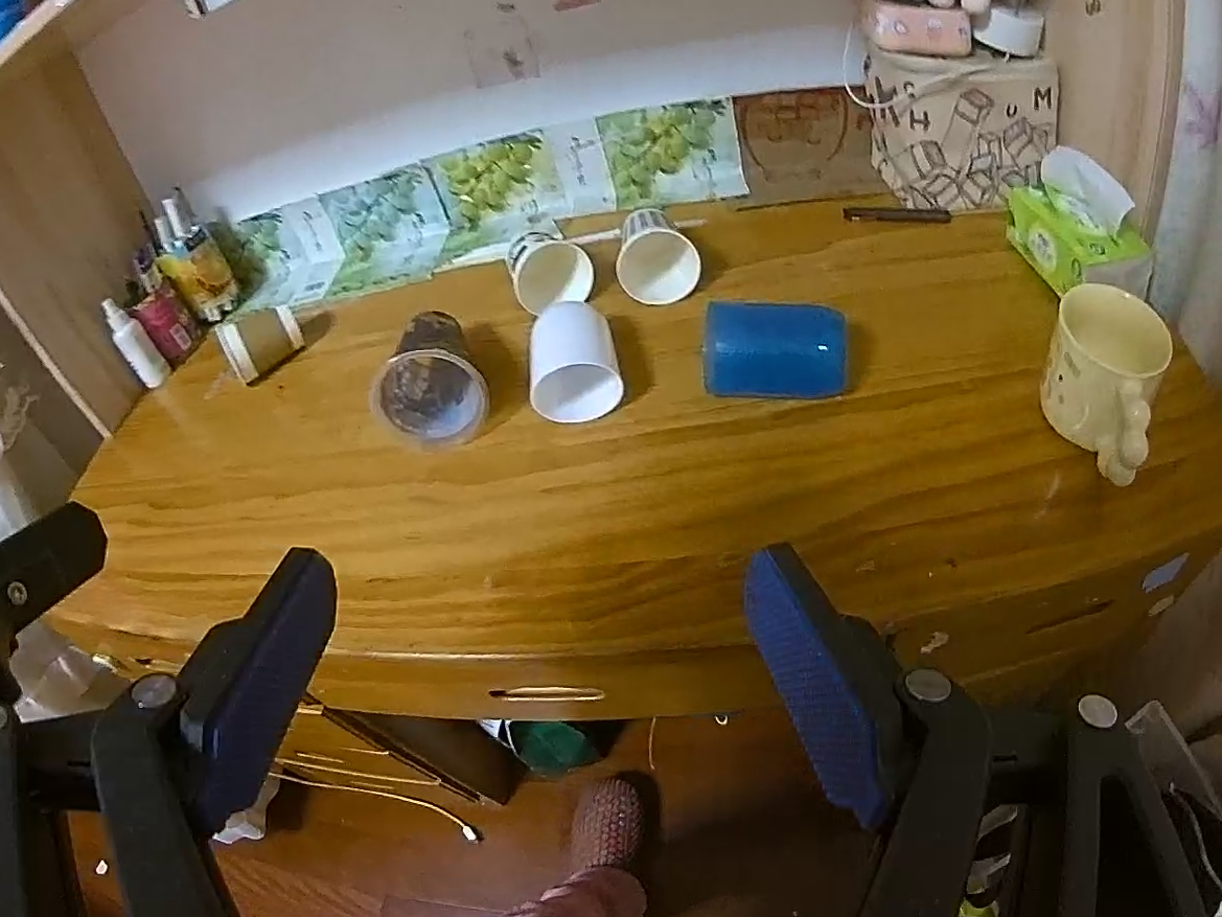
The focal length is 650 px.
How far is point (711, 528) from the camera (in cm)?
39.3
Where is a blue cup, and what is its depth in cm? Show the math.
Location: (768, 349)
Endpoints: (774, 398), (776, 303)
Span in the image = sqrt((776 - 774)**2 + (398 - 303)**2) = 95 px
True span ~ 6.8 cm
Distance from the camera = focal length * true span / span in the image = 650 * 6.8 / 95 = 46.5 cm
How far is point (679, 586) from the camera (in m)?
0.37
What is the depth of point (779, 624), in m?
0.10
